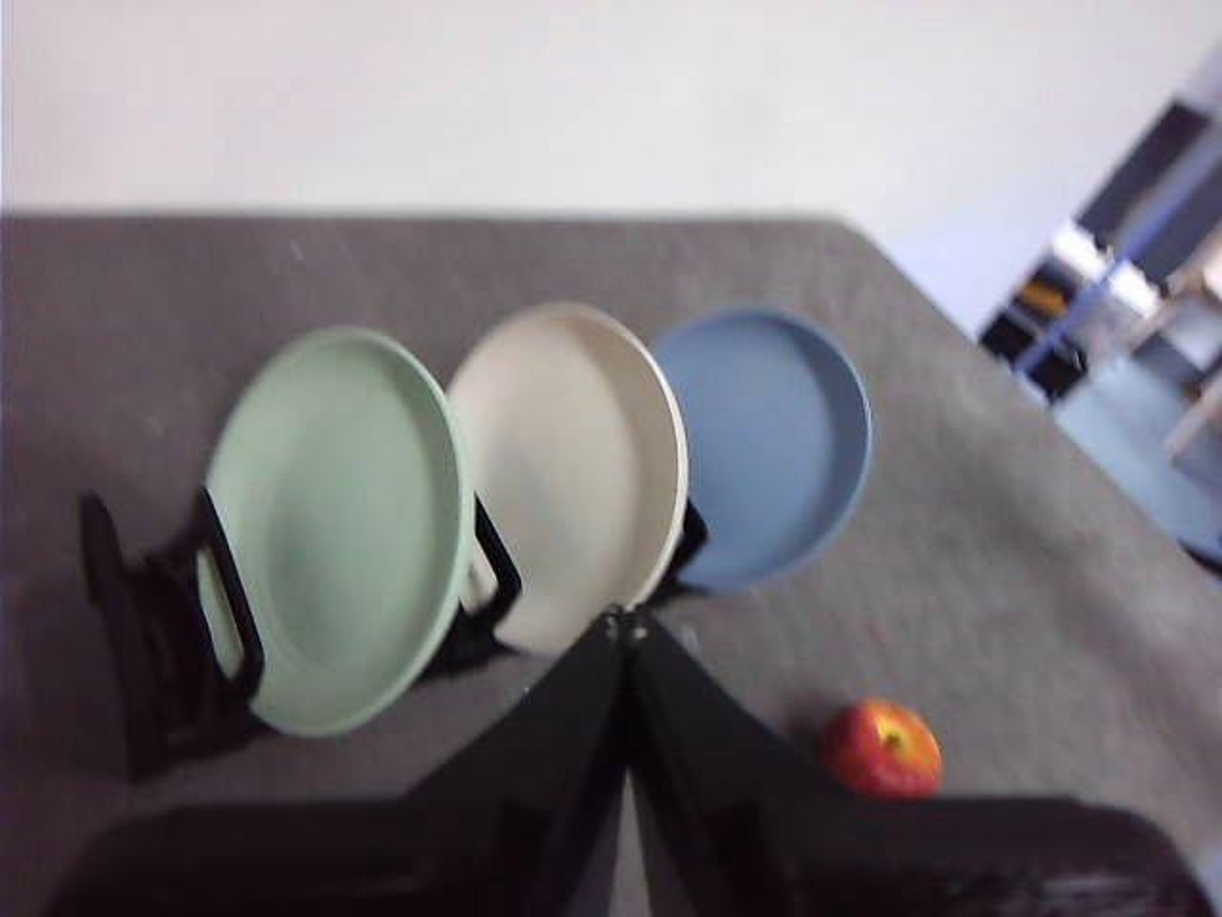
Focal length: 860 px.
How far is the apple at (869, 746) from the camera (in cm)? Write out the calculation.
Actual span ≈ 6.9 cm
Edges: (820, 746), (938, 746)
Span in the image = 938 − 820 = 118 px
Distance = focal length × actual span ÷ span in the image = 860 × 6.9 ÷ 118 = 50.3 cm
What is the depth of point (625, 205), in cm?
93.2
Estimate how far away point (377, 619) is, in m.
0.419
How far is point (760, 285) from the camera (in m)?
0.943
